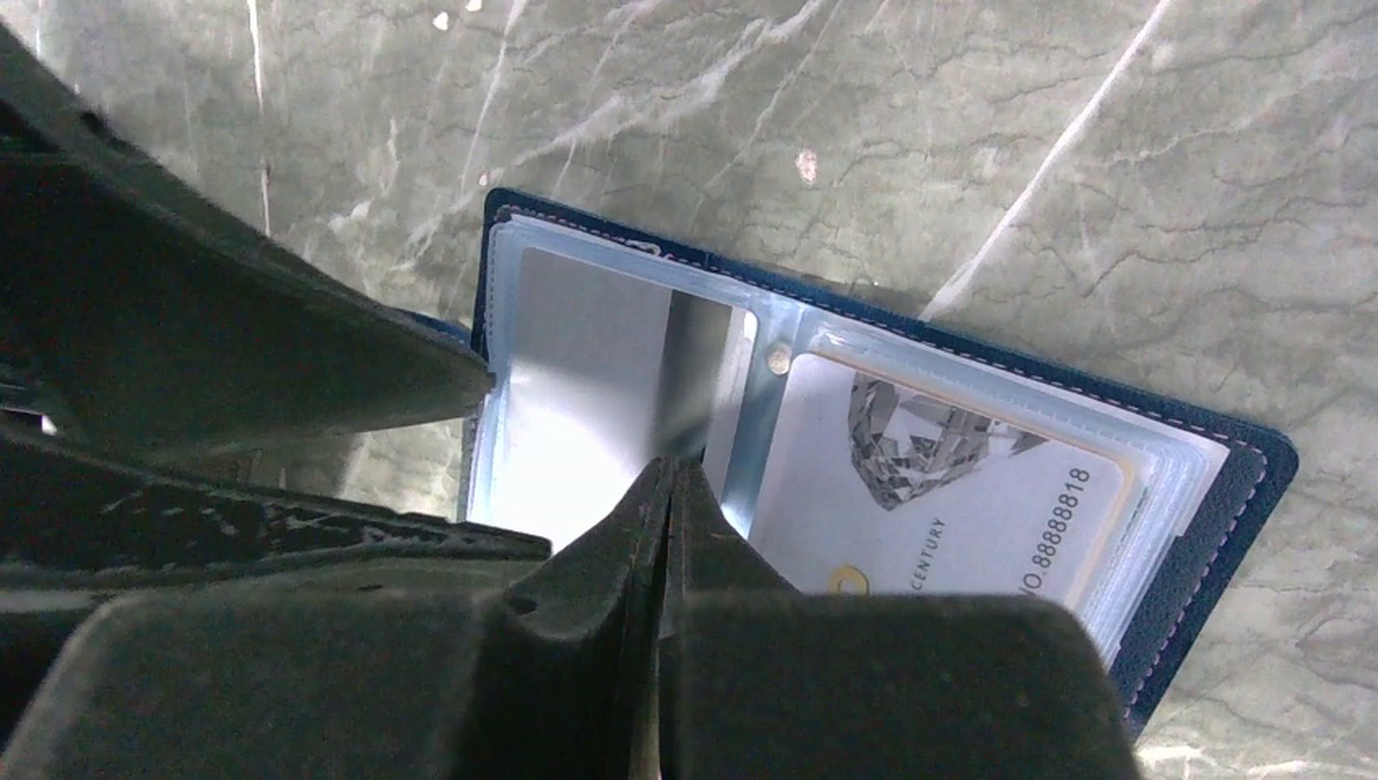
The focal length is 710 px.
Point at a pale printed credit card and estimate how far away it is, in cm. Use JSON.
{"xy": [920, 499], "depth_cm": 11.8}
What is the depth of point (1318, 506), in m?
0.105
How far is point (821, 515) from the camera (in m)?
0.128
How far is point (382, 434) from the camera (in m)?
0.209
